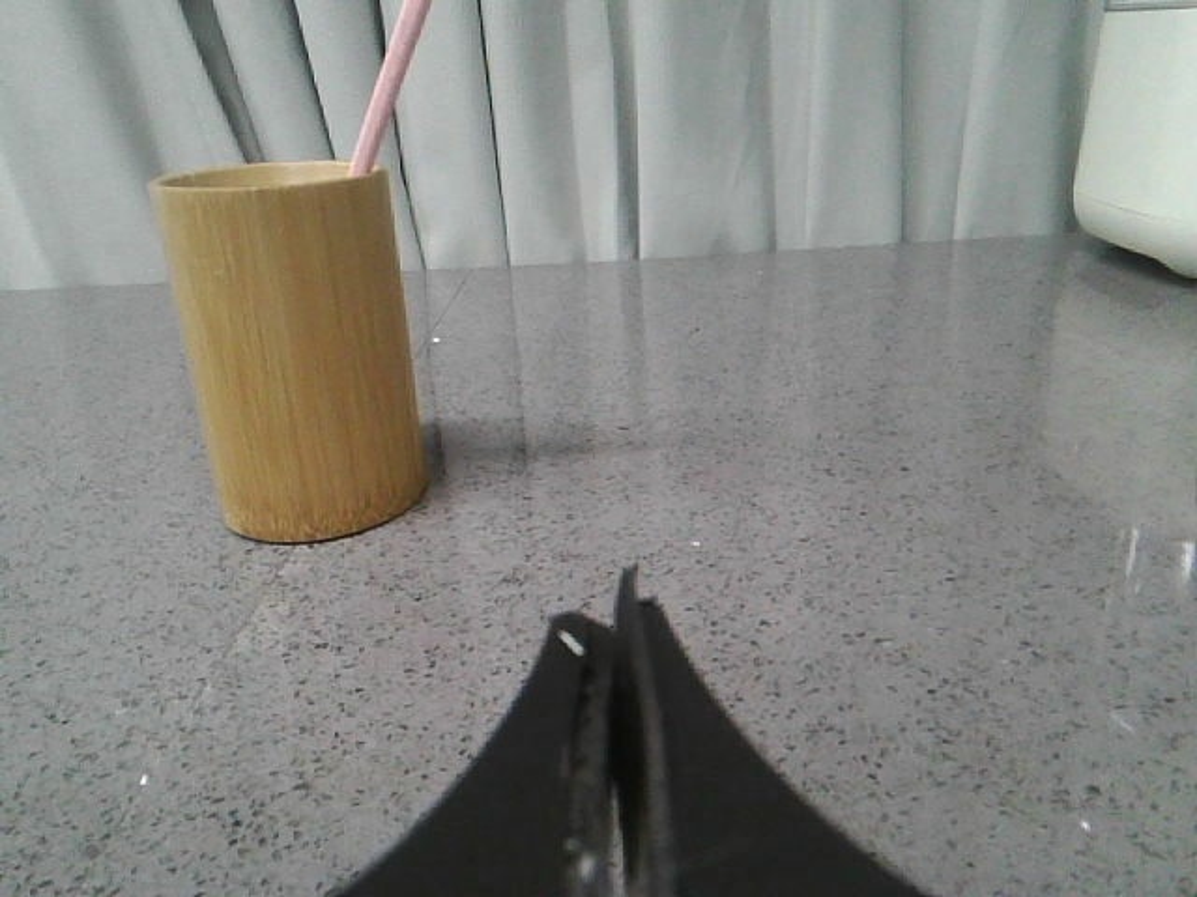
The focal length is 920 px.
**Question:** To pick up the holder, how wide is it across (inches)? Return JSON.
**Answer:** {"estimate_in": 3.0}

**Question:** Which is at less depth: the white appliance or the holder? Return JSON.
**Answer:** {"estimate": "holder"}

**Question:** Looking at this picture, how long is the holder (inches)? Return JSON.
**Answer:** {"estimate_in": 5.9}

**Question:** Give me the range from the camera to the chopstick. I need it in inches. Return JSON.
**Answer:** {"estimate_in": 12.3}

**Question:** Report the point-to-point distance between the white appliance seen at column 1141, row 124 and the holder seen at column 298, row 346. I need it in inches. Return JSON.
**Answer:** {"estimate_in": 21.7}

